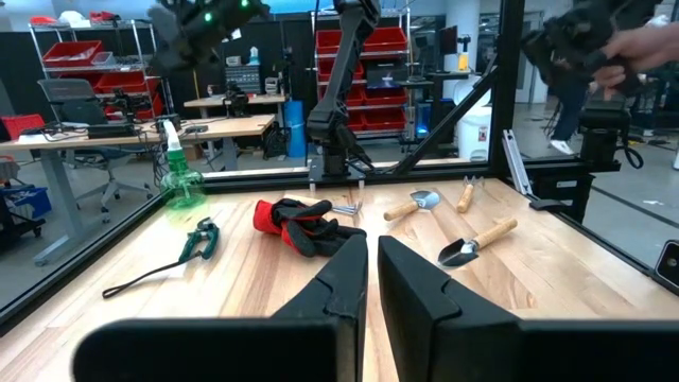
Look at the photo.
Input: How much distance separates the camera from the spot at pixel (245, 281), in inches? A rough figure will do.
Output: ~17 in.
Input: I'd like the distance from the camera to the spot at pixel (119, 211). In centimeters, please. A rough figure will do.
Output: ~296 cm.
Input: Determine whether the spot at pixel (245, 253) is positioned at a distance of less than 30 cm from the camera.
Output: No.
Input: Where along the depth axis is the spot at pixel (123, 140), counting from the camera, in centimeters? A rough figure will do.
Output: ~198 cm.
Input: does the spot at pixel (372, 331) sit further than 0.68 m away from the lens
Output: No.
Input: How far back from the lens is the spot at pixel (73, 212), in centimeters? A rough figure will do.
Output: ~248 cm.
